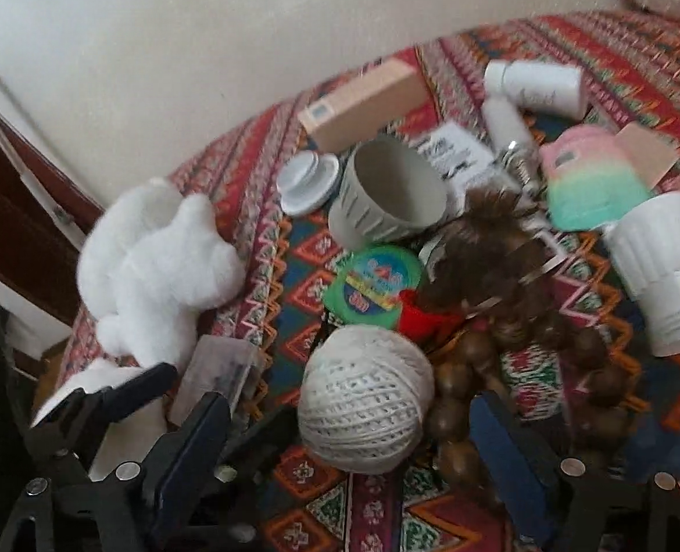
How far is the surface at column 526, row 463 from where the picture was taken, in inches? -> Depth: 2.6 inches.
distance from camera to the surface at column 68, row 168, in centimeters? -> 76.8 centimeters or so.
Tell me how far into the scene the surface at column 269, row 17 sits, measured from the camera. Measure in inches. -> About 20.5 inches.
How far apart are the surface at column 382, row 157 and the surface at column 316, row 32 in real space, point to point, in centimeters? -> Somewhere around 43.8 centimeters.
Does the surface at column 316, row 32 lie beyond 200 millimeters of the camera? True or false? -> true
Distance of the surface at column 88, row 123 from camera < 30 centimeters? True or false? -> false
